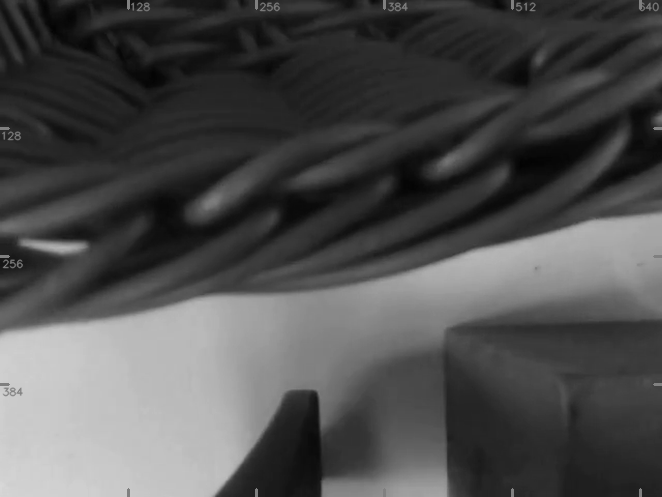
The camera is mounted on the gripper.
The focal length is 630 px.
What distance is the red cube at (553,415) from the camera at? 8.3 centimeters
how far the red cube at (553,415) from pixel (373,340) 4.9 centimeters
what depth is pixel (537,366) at 8.9 centimeters
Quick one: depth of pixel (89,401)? 12.0 centimeters
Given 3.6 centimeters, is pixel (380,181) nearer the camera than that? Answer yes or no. no
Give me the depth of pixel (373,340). 12.7 centimeters
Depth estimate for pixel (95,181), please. 6.0 centimeters
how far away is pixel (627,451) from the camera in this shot 8.1 centimeters
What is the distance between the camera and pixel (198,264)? 6.3 centimeters
